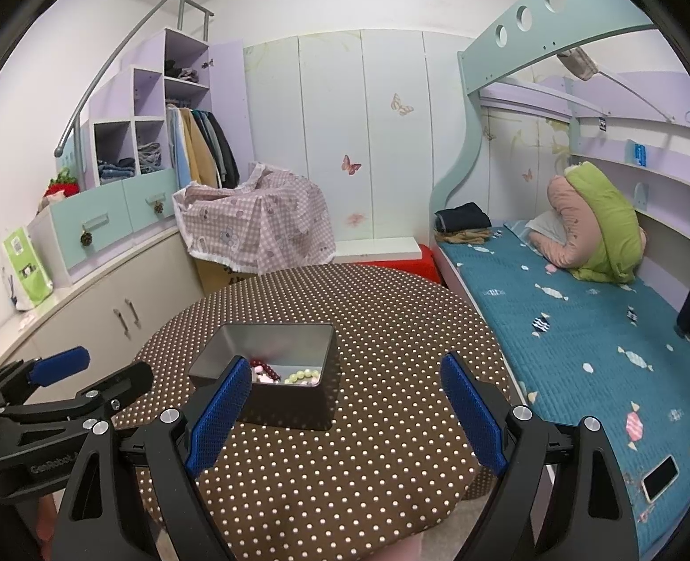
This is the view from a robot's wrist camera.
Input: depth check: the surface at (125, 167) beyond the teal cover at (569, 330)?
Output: yes
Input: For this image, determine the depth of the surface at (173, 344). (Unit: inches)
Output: 15.5 inches
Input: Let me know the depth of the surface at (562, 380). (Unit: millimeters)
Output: 533 millimeters
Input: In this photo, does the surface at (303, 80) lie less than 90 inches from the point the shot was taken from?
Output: yes
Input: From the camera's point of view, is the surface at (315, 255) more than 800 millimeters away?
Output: yes
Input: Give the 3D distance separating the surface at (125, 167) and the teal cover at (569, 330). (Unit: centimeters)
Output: 185.1 centimeters
